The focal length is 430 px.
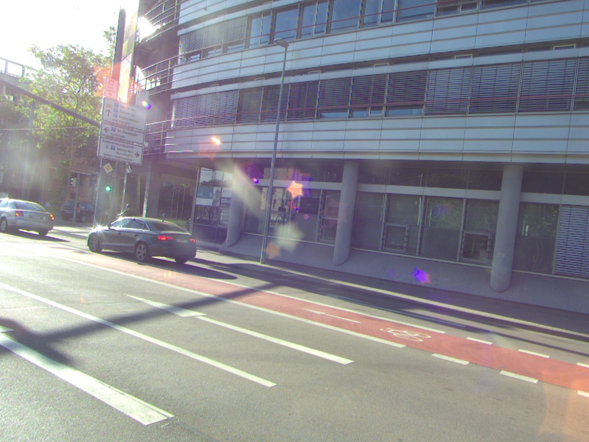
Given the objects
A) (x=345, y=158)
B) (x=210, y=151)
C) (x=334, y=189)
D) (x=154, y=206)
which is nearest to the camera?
(x=345, y=158)

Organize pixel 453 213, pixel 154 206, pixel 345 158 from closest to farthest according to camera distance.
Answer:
pixel 453 213, pixel 345 158, pixel 154 206

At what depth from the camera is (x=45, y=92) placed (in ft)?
132

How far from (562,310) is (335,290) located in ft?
22.3

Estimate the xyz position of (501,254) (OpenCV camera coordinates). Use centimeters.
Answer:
(656, 102, 1315)

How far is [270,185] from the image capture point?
58.5 ft

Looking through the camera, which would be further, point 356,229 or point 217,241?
point 217,241

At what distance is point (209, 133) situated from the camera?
2125 centimetres

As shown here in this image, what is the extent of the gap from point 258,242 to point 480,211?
9.72 meters

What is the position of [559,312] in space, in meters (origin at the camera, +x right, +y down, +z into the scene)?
(7.81, 2.60, 12.01)

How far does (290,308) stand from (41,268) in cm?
596

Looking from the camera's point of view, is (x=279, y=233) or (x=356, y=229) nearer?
(x=356, y=229)

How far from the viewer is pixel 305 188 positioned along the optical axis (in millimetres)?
18739

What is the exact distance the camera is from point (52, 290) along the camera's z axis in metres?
8.18

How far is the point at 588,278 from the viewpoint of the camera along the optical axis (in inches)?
486

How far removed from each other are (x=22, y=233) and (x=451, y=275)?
64.7 ft

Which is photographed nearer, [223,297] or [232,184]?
[223,297]

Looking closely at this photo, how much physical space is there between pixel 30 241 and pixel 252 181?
29.6 ft

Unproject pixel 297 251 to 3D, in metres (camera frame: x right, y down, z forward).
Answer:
(0.15, 1.24, 18.28)

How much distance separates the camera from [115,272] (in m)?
11.6

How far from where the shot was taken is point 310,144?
17.3 m

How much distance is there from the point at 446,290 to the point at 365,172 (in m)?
5.70

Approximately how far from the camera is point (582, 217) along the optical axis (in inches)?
494
